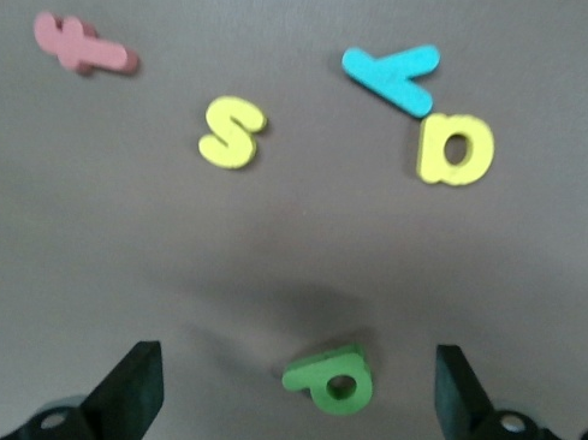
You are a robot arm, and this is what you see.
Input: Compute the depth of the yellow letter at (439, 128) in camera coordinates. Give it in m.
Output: about 0.16 metres
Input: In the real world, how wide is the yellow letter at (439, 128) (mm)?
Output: about 26 millimetres
